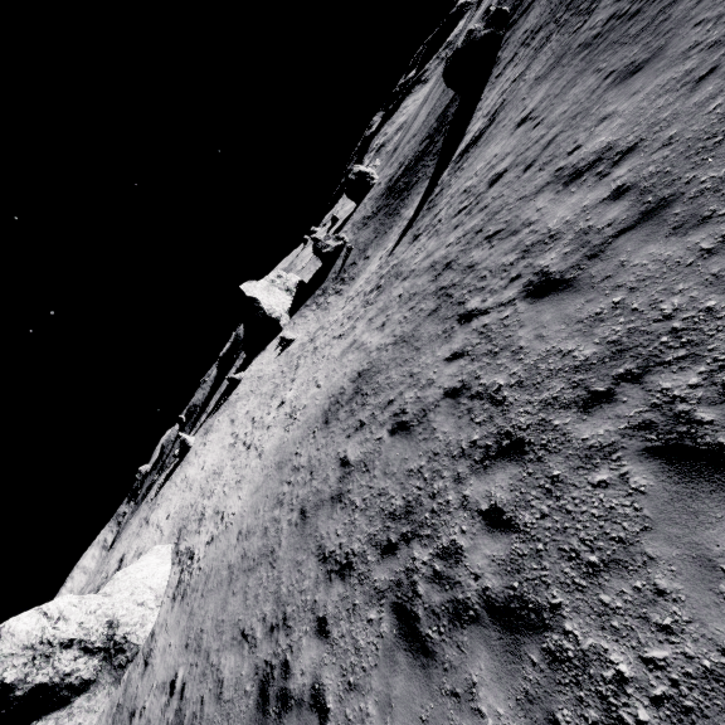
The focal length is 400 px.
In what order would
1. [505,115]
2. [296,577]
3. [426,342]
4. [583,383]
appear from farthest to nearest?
[505,115] > [426,342] > [296,577] > [583,383]

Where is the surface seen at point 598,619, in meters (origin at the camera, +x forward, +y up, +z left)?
(3.77, -2.36, -2.15)

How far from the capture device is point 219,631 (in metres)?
10.9

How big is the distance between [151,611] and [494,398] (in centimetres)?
1720

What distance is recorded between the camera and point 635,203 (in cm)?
649

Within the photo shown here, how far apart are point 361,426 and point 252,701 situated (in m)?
6.29

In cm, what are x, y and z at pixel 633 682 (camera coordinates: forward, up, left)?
(332, -258, -218)

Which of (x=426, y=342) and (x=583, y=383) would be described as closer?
(x=583, y=383)

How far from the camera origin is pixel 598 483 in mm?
4469

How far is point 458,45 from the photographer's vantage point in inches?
1295

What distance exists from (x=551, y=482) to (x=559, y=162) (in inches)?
322

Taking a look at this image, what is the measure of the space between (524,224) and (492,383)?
464 centimetres

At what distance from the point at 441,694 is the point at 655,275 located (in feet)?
19.0

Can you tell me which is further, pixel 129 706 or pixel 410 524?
pixel 129 706

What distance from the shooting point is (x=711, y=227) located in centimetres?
504

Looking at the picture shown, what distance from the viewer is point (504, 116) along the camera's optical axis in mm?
18472

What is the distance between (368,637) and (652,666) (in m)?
4.04

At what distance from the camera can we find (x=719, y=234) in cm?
489

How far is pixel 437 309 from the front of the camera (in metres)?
11.5

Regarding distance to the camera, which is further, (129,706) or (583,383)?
(129,706)

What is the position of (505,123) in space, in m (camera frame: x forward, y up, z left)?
(17.39, 10.13, -6.04)

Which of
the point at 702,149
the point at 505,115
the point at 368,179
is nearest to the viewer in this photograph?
the point at 702,149

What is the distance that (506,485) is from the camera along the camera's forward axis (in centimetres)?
556
